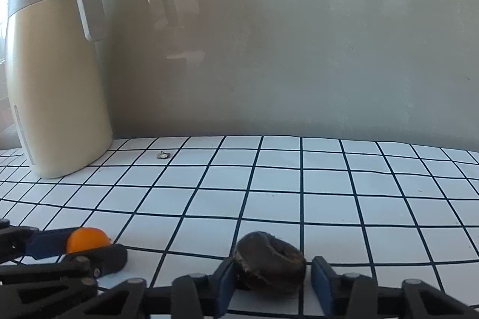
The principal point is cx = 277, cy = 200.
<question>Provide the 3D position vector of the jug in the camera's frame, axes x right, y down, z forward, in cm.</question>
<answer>(-24.7, -11.7, 22.7)</answer>
